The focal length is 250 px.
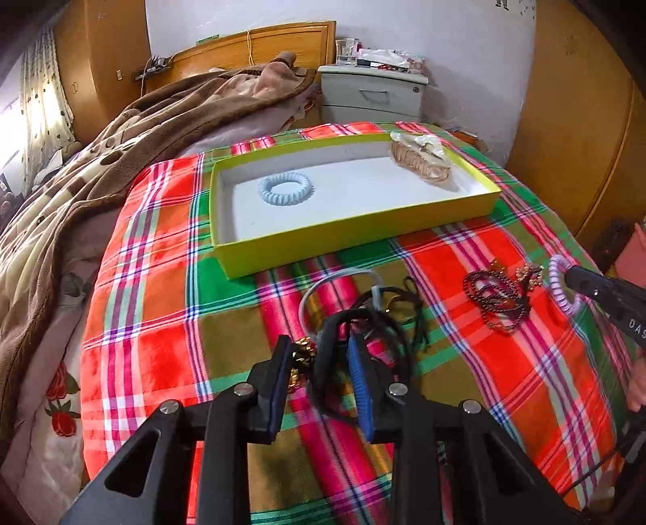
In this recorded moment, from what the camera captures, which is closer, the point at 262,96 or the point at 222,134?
the point at 222,134

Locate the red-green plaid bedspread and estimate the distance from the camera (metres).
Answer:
[153,282], 0.172 metres

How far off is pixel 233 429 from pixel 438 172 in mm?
285

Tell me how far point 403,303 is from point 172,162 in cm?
36.5

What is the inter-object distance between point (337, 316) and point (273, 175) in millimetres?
184

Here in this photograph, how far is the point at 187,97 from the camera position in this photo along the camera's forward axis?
2.377ft

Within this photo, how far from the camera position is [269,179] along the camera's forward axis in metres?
0.243

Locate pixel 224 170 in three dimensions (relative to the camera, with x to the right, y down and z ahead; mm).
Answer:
(-105, -119, 244)

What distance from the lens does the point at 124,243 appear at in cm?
20.1

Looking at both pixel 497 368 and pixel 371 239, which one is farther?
pixel 371 239

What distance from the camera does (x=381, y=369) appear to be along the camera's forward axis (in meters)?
0.086

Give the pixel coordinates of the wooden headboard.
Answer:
[258,44]

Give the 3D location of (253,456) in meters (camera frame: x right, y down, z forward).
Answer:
(-0.035, 0.094, 0.103)

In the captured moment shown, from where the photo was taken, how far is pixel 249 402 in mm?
68

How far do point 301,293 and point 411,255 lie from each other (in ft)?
0.295

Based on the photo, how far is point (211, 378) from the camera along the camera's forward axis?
0.423 feet

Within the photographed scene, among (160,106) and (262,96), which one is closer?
(262,96)

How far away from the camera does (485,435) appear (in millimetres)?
50

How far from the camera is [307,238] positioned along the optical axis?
165mm
